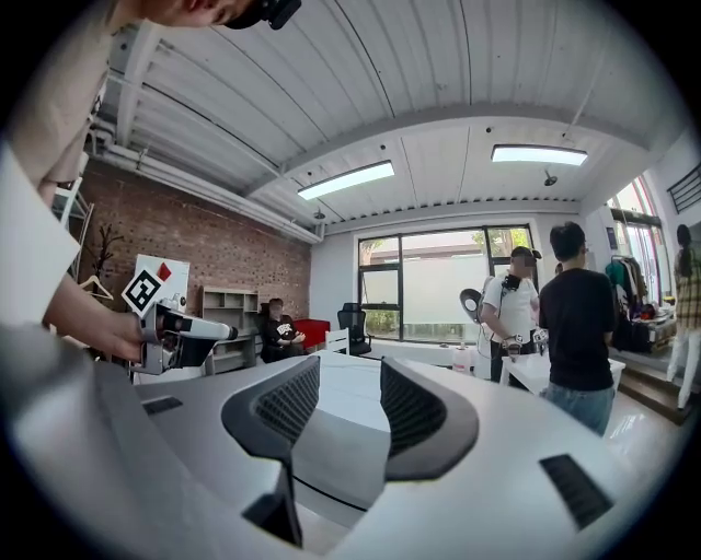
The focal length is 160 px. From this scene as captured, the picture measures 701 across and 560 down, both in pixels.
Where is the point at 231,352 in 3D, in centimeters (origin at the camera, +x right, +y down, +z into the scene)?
(-181.9, 116.5, 207.1)

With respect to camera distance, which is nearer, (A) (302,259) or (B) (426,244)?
(B) (426,244)

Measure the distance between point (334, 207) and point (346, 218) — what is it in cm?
51.8

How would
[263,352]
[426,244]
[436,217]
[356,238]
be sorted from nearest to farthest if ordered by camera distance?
1. [263,352]
2. [436,217]
3. [426,244]
4. [356,238]

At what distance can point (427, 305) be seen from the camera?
3.02 meters

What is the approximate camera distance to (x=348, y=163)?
74.35 inches

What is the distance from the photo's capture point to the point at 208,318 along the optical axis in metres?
1.85

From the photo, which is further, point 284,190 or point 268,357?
point 284,190

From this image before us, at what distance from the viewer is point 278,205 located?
2.89m

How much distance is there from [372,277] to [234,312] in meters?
2.69

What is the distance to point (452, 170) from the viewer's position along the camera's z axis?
1.80m

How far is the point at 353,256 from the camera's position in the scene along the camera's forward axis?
356.8 cm

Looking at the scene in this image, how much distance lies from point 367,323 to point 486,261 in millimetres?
2699

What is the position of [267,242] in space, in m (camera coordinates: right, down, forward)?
(-1.568, -0.648, 2.894)

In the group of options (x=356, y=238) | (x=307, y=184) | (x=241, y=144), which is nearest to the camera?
(x=241, y=144)

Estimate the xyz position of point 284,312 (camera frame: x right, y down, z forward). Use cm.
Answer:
(-135.3, 72.6, 317.7)

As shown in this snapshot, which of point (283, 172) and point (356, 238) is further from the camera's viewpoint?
point (356, 238)

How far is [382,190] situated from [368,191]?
23.1cm

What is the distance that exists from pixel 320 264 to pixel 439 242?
2685mm

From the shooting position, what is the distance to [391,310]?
10.752ft

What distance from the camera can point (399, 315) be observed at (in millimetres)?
3188

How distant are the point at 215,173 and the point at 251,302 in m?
2.09

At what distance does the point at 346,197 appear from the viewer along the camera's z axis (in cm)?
269.5
